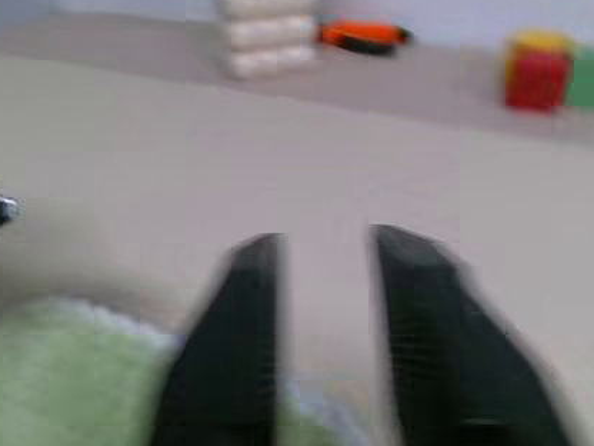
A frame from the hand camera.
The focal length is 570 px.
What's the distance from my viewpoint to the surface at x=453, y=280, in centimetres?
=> 8.0 cm.
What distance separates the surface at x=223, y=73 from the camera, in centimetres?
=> 54.2 cm.
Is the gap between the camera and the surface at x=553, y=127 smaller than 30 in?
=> Yes.
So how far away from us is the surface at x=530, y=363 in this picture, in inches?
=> 2.7 in.
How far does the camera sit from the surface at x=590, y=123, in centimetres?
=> 42.4 cm.
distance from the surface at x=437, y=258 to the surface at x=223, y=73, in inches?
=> 19.3 in.
